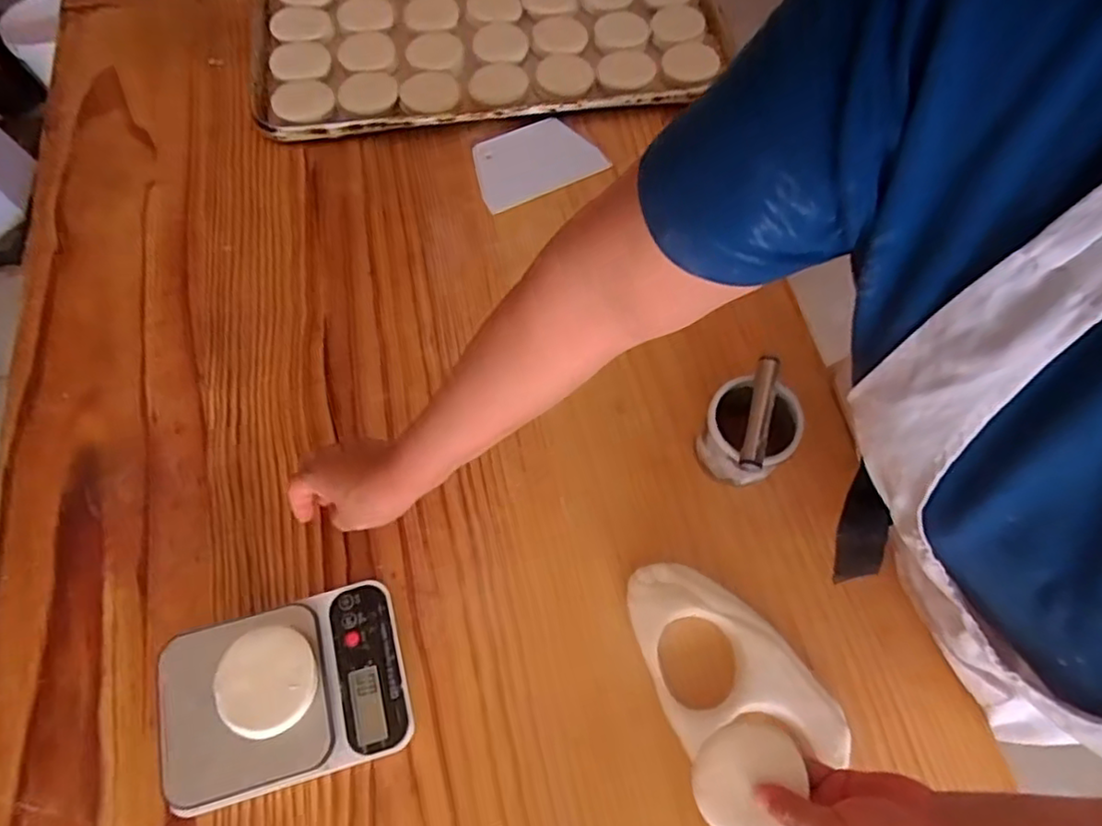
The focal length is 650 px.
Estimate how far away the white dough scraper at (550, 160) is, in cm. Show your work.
Endpoints: (483, 200), (602, 153)
True span ≈ 15.9 cm
Span in the image = √((602 − 483)² + (200 − 153)²) = 128 px
Depth = focal length × true span ÷ span in the image = 650 × 15.9 ÷ 128 = 80.7 cm
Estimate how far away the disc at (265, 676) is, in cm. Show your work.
Endpoints: (266, 626), (266, 739)
True span ≈ 8.8 cm
Span in the image = 739 − 626 = 113 px
Depth = focal length × true span ÷ span in the image = 650 × 8.8 ÷ 113 = 50.6 cm
